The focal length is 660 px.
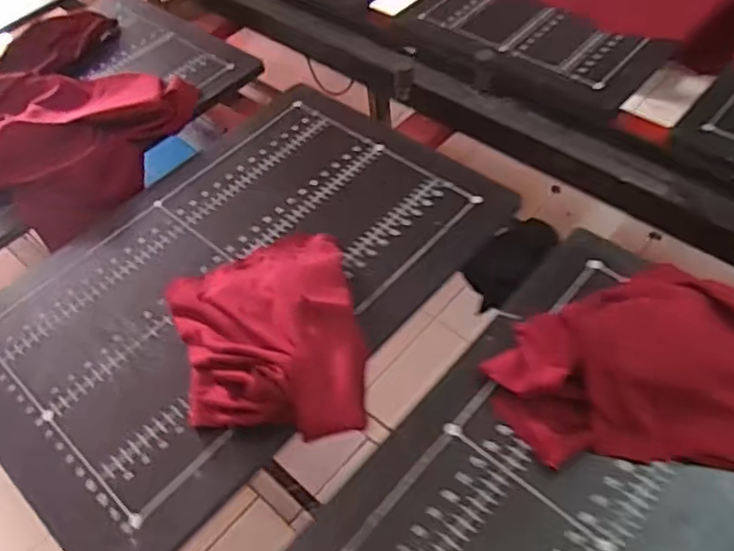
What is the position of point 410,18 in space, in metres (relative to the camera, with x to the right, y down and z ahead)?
(0.073, -0.430, 1.087)

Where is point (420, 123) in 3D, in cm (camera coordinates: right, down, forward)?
(7.5, -21.4, 91.5)

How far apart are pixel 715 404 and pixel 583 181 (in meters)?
0.33

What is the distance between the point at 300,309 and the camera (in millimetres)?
662

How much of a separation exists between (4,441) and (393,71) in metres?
0.66

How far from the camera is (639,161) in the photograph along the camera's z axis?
82.8 cm

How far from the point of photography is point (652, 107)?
2.12 metres

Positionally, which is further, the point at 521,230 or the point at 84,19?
the point at 84,19

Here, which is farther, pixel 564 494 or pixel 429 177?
pixel 429 177

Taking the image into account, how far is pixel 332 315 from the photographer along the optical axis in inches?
26.13

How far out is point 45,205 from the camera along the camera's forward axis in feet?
3.00

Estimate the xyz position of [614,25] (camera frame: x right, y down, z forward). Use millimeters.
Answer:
(716, -723, 1871)

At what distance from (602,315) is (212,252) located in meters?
0.45

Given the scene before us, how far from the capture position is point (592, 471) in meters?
0.58

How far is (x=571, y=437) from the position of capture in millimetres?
591

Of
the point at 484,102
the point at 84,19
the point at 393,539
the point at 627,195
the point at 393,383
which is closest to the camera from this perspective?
the point at 393,539

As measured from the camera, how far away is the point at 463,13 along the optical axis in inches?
42.36

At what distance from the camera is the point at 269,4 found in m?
1.11

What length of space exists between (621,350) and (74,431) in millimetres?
534

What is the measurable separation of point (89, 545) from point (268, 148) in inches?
21.06

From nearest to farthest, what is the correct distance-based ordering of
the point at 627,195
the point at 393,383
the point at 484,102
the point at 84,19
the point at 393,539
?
1. the point at 393,539
2. the point at 393,383
3. the point at 627,195
4. the point at 484,102
5. the point at 84,19

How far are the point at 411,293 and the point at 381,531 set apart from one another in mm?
264
